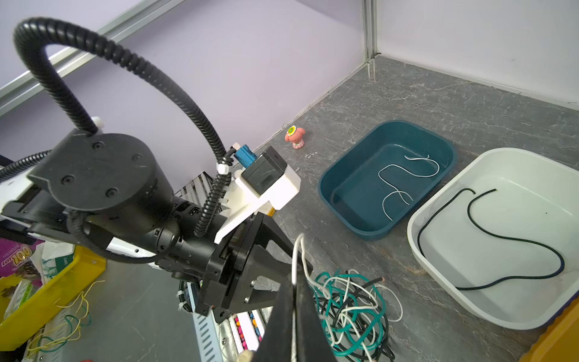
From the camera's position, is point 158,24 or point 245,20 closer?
point 158,24

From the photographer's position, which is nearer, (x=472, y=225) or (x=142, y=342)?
(x=472, y=225)

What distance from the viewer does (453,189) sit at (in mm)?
347

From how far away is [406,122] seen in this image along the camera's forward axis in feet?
1.413

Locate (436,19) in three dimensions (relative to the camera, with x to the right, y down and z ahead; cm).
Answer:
(37.9, -38.1, 53.4)

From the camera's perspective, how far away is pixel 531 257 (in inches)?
11.76

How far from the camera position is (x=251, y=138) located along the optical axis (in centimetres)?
69.0

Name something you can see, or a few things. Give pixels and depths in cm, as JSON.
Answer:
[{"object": "pink toy", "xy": [295, 138], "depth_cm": 56.2}]

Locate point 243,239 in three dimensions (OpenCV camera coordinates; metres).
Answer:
(-0.048, 0.059, 0.197)

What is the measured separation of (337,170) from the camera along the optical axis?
1.471 feet

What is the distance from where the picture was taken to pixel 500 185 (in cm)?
36.1

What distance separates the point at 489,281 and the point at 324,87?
0.653 metres

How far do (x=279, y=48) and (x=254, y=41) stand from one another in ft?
0.252

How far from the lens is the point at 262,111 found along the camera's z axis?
65.9cm

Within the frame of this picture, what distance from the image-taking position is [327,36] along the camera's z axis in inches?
25.54

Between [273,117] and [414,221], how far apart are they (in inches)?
20.40

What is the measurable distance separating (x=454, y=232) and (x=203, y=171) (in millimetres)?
668

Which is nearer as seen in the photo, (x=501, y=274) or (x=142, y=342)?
(x=501, y=274)
